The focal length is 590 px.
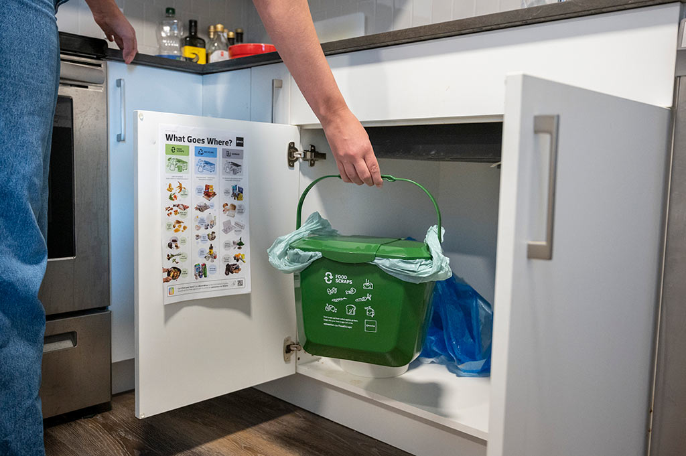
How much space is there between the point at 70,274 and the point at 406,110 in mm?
958

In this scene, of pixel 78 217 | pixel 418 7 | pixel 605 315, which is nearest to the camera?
pixel 605 315

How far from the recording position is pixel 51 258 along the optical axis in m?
1.49

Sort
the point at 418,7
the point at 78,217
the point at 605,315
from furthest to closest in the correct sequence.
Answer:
the point at 418,7, the point at 78,217, the point at 605,315

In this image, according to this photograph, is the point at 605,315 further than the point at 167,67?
No

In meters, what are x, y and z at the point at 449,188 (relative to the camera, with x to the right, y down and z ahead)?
(0.34, -0.12, 1.84)

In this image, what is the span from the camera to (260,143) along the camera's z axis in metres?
1.42

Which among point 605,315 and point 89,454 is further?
point 89,454

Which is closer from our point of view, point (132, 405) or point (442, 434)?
point (442, 434)

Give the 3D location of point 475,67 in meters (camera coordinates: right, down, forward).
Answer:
(0.27, -0.33, 1.21)

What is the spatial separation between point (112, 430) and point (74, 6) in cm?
141

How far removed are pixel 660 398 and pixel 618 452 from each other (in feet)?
0.45

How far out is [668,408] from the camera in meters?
1.10

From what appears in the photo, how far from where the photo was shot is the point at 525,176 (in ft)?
2.60

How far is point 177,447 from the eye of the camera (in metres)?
1.41

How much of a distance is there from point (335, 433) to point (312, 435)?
62mm

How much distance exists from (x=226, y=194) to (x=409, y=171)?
655mm

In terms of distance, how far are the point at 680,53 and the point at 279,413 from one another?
126 centimetres

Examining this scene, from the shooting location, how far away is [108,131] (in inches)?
62.6

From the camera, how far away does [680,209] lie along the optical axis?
107cm

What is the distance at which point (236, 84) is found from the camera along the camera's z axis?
1726 mm

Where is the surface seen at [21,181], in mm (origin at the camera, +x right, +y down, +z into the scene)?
(-349, -50, 637)

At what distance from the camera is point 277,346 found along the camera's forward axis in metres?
1.52
